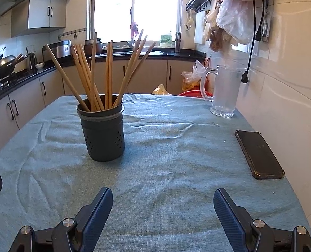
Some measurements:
Operator: How much greater is the camera distance to pixel x=67, y=39 than to pixel x=66, y=135? Answer in cm. Just the number.
Robot: 137.7
Operator: If I drew a straight line from pixel x=158, y=109 to pixel x=168, y=47, how long would it be? Answer in cm. Just the number.
Robot: 164.6
Operator: what is distance of pixel x=284, y=217 to the camera
Answer in cm. Just the number.
Robot: 16.8
Operator: Tell me how far into the scene pixel x=158, y=109 sits, measured from the camera. Answer in cm. Just the number.
Robot: 49.0
Operator: Estimate how far from the lens pixel x=51, y=126 is. Answer in cm. Just the number.
Robot: 39.7
Operator: Is it more than 200 centimetres from the camera to pixel x=215, y=55? Reply YES or NO.
Robot: NO
Operator: the depth at pixel x=168, y=47? Answer in cm. Just the number.
Robot: 184.0
